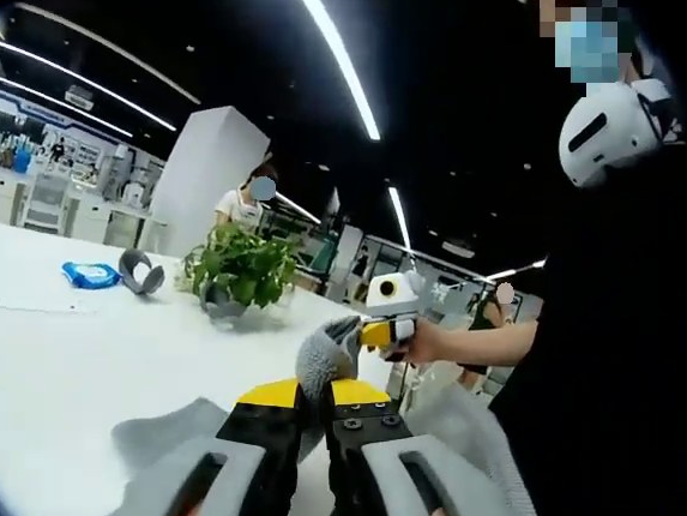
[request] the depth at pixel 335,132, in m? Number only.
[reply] 3.39
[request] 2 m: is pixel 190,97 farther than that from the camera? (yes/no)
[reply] yes
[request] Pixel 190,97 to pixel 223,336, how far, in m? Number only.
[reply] 4.33
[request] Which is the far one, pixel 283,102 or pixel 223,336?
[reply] pixel 283,102
